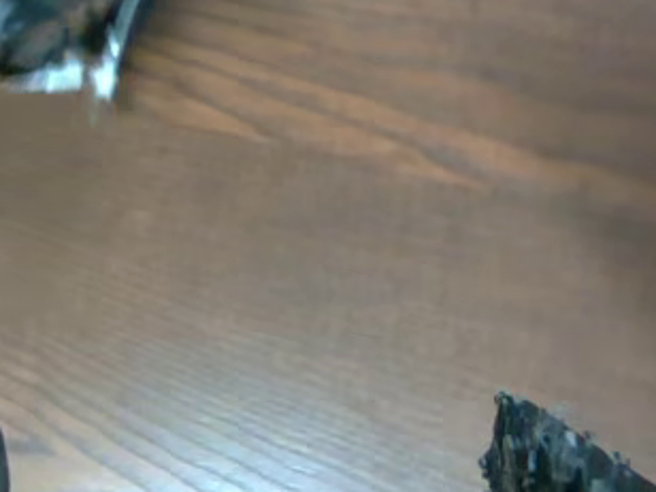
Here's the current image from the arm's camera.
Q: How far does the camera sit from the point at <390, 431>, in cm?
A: 29.6 cm
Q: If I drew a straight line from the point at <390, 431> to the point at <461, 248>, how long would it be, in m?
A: 0.083 m
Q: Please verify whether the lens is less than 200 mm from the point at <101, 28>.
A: No
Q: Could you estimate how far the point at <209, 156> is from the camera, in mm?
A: 345 mm
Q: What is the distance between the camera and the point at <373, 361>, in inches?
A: 12.0 in
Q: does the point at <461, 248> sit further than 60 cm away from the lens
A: No
